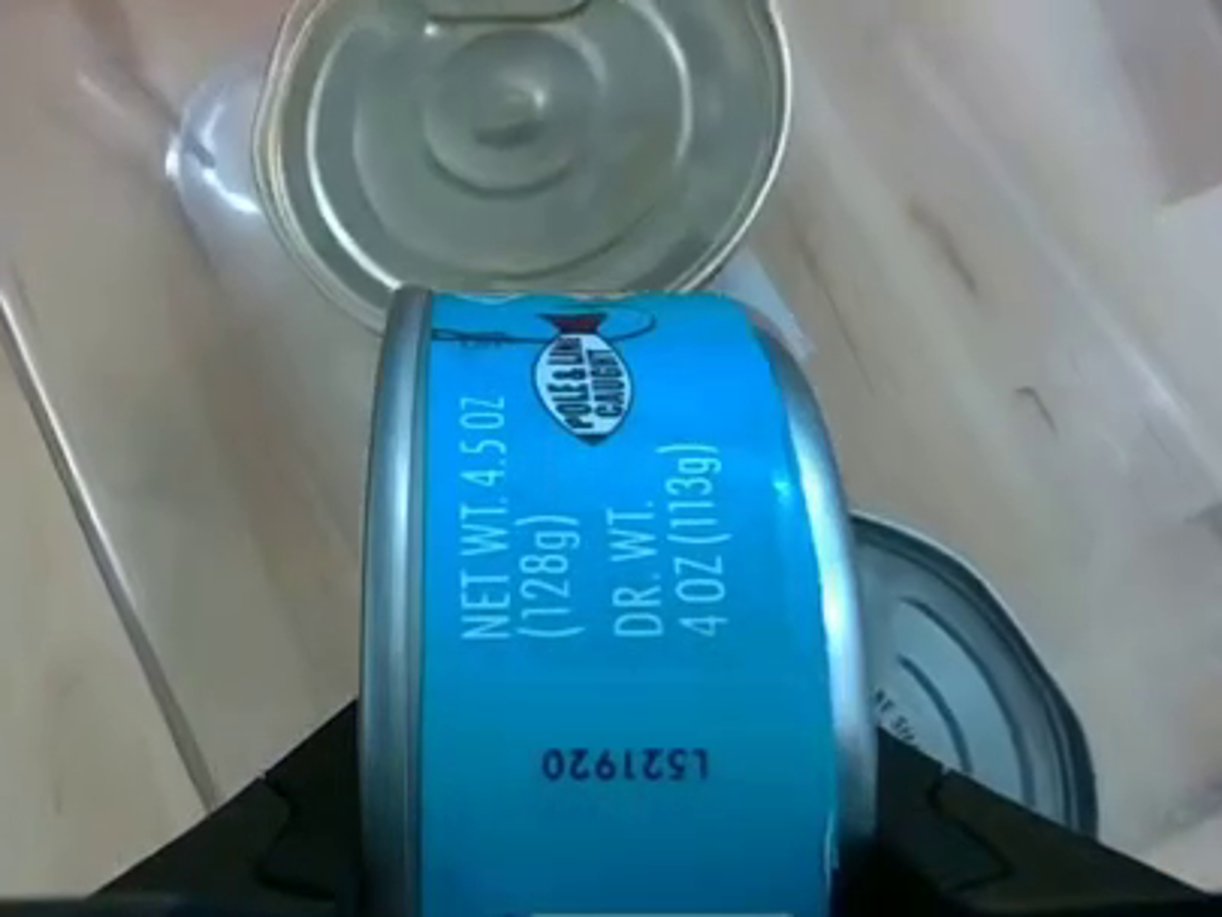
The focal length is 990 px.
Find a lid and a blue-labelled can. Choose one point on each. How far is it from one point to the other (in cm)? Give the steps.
Lid: pixel (514, 152), depth ≈ 15.8 cm
Blue-labelled can: pixel (620, 728), depth ≈ 6.1 cm
Offset across the image ≈ 7.4 cm
Depth offset = 15.8 - 6.1 = 9.7 cm
Total distance = √(offset across the image² + depth offset²) = √(7.4² + 9.7²) = 12.2 cm
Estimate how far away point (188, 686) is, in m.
0.196
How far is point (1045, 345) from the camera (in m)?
0.183
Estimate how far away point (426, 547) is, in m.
0.065
